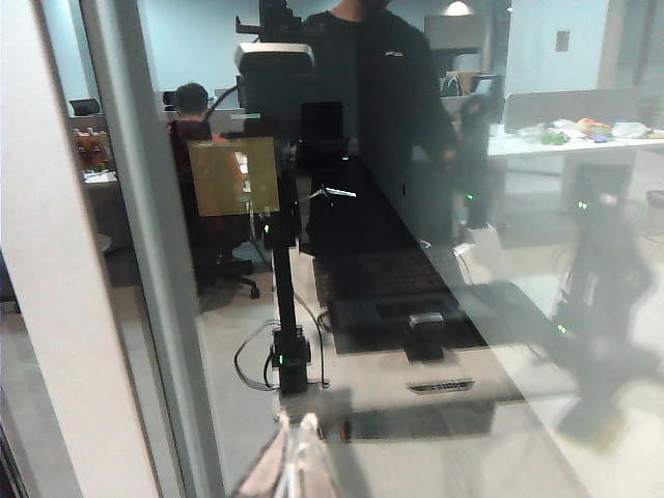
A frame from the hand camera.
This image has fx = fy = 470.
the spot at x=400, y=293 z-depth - 130.5 centimetres
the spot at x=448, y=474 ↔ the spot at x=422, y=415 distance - 13.9 centimetres
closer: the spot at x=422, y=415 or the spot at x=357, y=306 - the spot at x=422, y=415
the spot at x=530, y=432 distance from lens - 90.9 centimetres
